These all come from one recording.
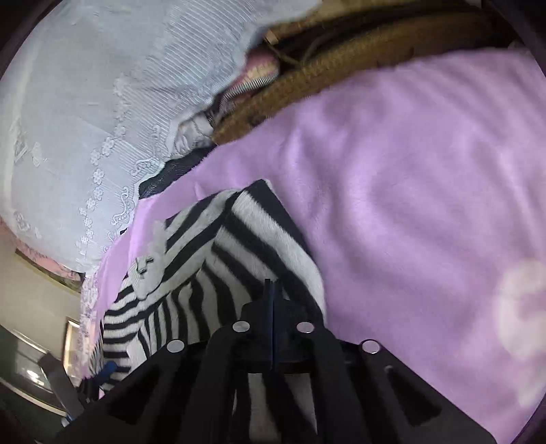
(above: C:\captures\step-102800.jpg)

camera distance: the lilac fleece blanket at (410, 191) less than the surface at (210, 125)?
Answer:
Yes
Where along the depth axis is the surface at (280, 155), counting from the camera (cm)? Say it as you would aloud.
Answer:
Fourteen centimetres
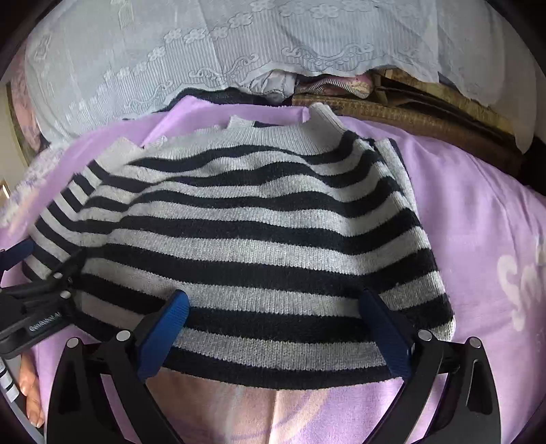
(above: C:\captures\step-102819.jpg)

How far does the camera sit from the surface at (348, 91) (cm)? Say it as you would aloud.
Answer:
Thirty-five centimetres
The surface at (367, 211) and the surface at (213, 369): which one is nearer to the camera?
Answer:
The surface at (213, 369)
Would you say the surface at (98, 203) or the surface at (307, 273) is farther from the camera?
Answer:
The surface at (98, 203)
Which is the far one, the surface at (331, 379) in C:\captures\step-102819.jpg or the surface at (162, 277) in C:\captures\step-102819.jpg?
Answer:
The surface at (162, 277) in C:\captures\step-102819.jpg
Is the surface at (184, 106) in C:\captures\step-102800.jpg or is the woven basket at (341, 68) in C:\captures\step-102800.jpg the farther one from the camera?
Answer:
The surface at (184, 106) in C:\captures\step-102800.jpg
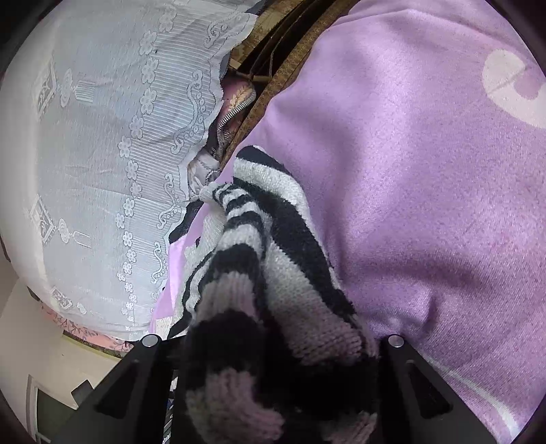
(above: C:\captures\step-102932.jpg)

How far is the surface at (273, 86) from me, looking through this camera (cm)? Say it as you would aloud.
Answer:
Thirty centimetres
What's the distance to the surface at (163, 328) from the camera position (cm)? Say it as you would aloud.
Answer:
Thirty centimetres
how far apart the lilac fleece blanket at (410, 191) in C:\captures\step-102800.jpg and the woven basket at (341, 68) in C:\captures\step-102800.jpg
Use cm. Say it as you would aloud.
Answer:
Twenty-nine centimetres
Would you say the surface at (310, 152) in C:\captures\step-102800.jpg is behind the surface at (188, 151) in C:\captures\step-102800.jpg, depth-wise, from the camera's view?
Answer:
No
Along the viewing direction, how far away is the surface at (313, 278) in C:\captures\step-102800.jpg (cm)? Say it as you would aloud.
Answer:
Ten centimetres
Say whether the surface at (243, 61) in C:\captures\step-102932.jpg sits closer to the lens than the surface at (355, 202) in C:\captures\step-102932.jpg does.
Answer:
No
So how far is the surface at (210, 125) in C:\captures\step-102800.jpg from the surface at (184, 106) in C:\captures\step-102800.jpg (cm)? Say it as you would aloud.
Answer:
Seven centimetres
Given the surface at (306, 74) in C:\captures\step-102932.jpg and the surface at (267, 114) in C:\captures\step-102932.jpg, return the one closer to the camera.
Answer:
The surface at (306, 74) in C:\captures\step-102932.jpg
